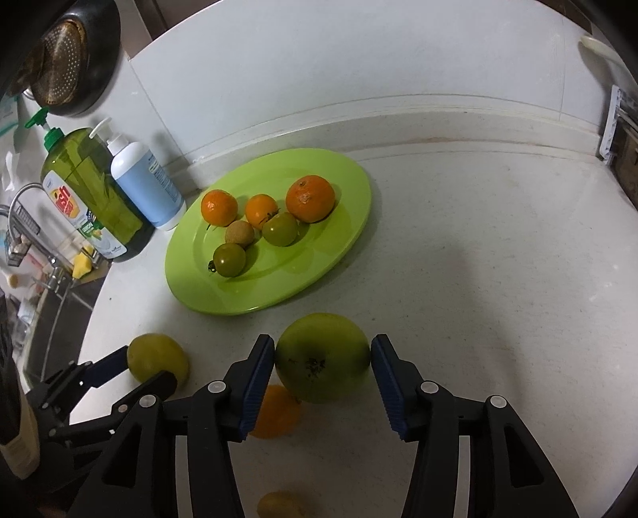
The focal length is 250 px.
- Any idea how far the green plate @ (188, 271) is from the loose orange @ (275, 413), in centimetres?
- 16.4 cm.
- Which is at less depth: the loose orange @ (275, 413) or the spot at (361, 234)?
- The loose orange @ (275, 413).
- What's the camera depth reading for the green plate @ (188, 271), in centimetres?
- 21.3 cm.
- Depth estimate for the spot at (258, 220), please. Give it in centimetres.
- 20.8 cm.
- Tell me the distance between the camera and the larger green fruit @ (323, 357). Give it in centimetres.
- 9.4 cm.
- Where along the depth axis is the spot at (303, 466), counting from the camera, in centimetres?
- 11.4 cm.
- depth of the spot at (258, 229)
Give it in centimetres.
- 21.6 cm.
